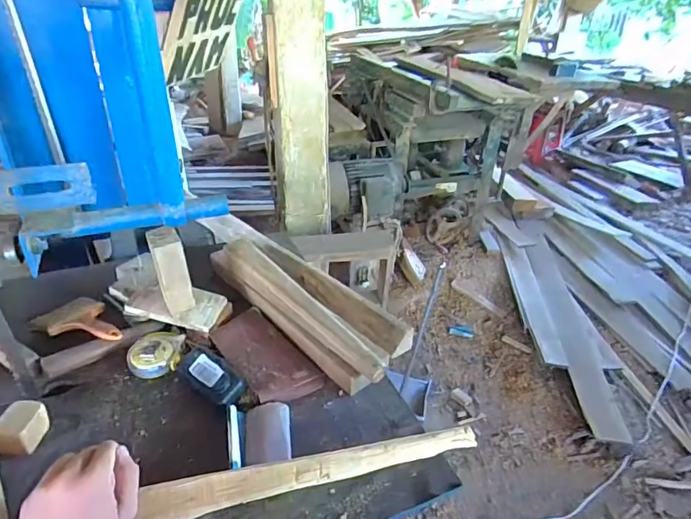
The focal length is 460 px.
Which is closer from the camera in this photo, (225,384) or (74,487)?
(74,487)

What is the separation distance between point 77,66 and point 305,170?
692 millimetres

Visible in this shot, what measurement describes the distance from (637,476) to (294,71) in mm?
1585

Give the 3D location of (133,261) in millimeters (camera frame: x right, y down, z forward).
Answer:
(-387, 3, 843)

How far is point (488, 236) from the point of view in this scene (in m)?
2.483

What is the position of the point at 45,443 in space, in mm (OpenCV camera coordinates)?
(-352, 216, 541)

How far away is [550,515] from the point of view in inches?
52.81

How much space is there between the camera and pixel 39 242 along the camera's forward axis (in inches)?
19.74

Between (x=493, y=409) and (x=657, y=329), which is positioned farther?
(x=657, y=329)

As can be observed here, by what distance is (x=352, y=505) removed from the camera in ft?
1.630

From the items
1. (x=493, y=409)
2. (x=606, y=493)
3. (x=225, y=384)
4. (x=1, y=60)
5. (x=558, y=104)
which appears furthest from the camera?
(x=558, y=104)

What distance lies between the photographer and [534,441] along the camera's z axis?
1.525m

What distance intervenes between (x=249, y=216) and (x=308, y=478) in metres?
2.175

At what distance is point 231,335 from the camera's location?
2.214ft

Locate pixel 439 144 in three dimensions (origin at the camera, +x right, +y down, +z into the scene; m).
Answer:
(0.490, -0.598, 2.402)

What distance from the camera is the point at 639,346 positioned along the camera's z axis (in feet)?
6.248

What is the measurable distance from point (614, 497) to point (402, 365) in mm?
762

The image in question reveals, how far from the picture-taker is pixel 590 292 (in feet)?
7.216

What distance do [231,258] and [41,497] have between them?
17.17 inches

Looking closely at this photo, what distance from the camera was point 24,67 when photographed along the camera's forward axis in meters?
0.858

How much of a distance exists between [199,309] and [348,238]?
3.856ft

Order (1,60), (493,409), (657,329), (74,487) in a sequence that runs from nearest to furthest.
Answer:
(74,487) < (1,60) < (493,409) < (657,329)

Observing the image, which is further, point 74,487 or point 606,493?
point 606,493
